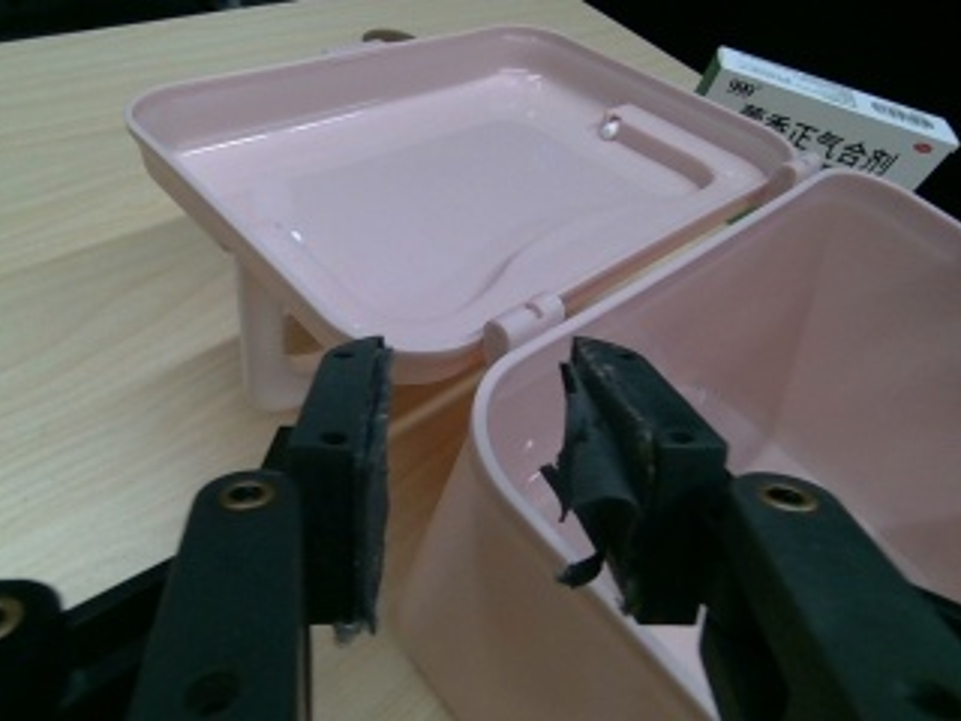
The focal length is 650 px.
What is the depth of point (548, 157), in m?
0.273
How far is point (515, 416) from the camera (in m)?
0.161
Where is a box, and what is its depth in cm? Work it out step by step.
Location: (872, 136)
Opposite edges: (700, 80), (940, 159)
Size in the image = √((940 - 700)² + (159 - 80)²) = 253 px
Real size ≈ 14.4 cm
Depth = focal length × real size / size in the image = 650 × 14.4 / 253 = 37.0 cm
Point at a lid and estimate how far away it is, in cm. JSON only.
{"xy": [433, 181], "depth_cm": 24.9}
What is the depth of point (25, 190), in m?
0.325
